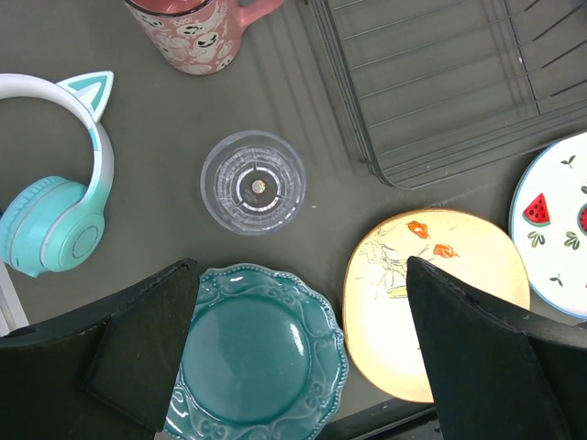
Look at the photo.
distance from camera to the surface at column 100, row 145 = 12.9 inches
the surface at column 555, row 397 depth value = 2.4 inches
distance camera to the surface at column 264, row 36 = 14.5 inches
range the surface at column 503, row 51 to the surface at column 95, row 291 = 19.7 inches
